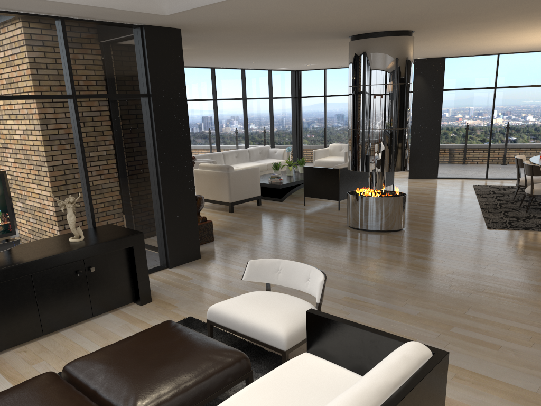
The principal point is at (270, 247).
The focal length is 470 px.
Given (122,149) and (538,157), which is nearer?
(122,149)

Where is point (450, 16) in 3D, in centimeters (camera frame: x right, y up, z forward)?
(199, 257, 517)

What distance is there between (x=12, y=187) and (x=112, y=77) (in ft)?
5.00

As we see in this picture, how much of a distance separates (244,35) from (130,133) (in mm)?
2066

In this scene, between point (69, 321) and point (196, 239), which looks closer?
point (69, 321)

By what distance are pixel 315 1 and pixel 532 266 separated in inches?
147

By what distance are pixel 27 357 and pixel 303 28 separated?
4640mm

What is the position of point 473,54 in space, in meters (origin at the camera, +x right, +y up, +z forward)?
(4.37, 4.16, 10.04)

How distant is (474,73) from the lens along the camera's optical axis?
10420 mm

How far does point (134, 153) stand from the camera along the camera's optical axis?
5.21 m

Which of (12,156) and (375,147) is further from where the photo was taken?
(375,147)

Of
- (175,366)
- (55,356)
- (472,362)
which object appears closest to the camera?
(175,366)

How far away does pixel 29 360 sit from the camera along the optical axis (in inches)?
147

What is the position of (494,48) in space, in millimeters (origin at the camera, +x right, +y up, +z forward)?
(4358, 3861, 9064)

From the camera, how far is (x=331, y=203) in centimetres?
905

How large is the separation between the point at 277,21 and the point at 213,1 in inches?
49.0

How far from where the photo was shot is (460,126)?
10.8 metres

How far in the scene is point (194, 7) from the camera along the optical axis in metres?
4.21

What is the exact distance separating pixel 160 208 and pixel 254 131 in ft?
23.4

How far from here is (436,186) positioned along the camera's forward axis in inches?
407

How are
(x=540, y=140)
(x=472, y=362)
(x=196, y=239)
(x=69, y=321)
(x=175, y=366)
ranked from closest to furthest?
(x=175, y=366) → (x=472, y=362) → (x=69, y=321) → (x=196, y=239) → (x=540, y=140)

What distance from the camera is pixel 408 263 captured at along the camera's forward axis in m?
5.58

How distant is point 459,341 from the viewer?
3.76 metres
